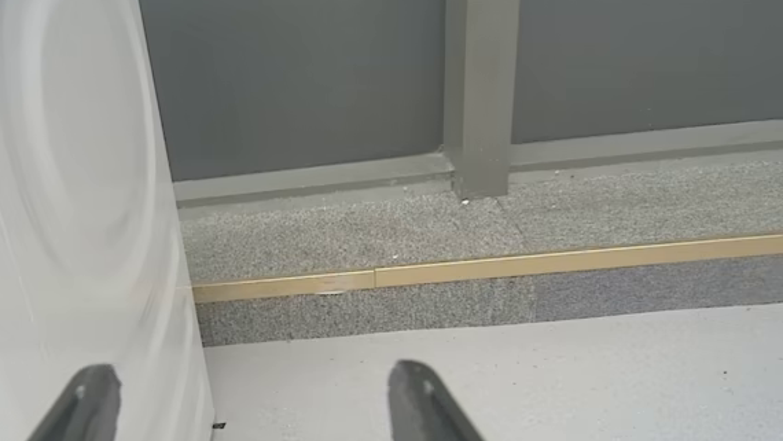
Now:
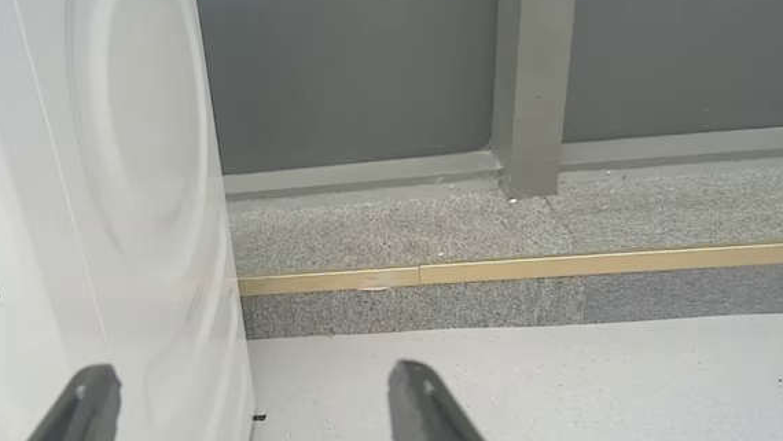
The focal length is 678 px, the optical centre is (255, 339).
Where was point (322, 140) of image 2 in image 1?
[276, 145]
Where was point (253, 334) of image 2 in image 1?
[211, 341]
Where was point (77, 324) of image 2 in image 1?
[15, 342]
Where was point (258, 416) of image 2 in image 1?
[218, 425]
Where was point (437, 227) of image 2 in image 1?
[391, 229]
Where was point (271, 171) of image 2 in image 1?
[224, 176]
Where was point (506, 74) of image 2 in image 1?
[455, 77]
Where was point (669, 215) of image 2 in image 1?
[616, 213]
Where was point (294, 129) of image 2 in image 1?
[248, 134]
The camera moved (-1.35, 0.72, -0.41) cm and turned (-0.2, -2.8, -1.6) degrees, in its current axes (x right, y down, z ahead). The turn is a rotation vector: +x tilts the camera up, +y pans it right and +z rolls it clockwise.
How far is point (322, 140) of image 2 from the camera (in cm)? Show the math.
In image 1: (276, 145)
Lens distortion: small
With the camera's turn undone = (276, 145) rotated by (0.2, 2.8, 1.6) degrees = (315, 143)
Parallax in x = 315 − 322 = -7 px, too small to triangulate
Depth by eye ≈ 128.3 cm
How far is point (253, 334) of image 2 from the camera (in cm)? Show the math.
In image 1: (211, 341)
Lens distortion: small
With the camera's turn undone = (211, 341) rotated by (0.2, 2.8, 1.6) degrees = (244, 338)
Parallax in x = 244 − 253 = -9 px, too small to triangulate
Depth by eye ≈ 110.0 cm
